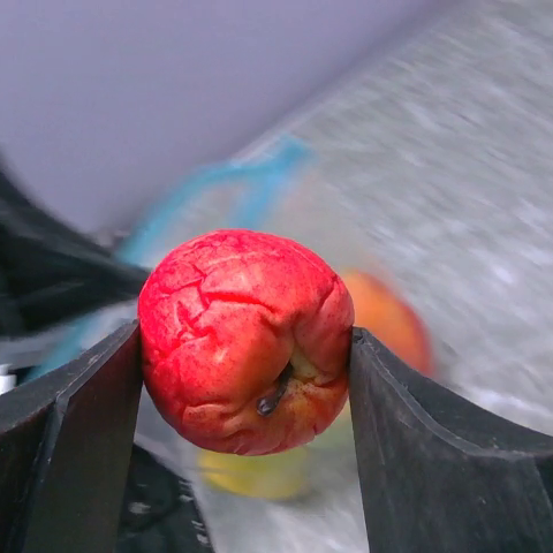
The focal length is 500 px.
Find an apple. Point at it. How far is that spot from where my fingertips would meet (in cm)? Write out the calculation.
Where the fingertips would meet: pixel (246, 337), depth ≈ 14.9 cm
Apple: pixel (247, 339), depth ≈ 11.9 cm
Forward = object depth - fingertip depth = 11.9 - 14.9 = -3.0 cm
Right of the fingertips ≈ 0.1 cm
Down from the fingertips ≈ -0.3 cm
Distance = √(forward² + right² + down²) = √((-3.0)² + 0.1² + (-0.3)²) = 3.0 cm
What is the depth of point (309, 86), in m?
0.676
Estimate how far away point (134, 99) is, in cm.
59.1
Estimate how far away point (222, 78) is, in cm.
61.7
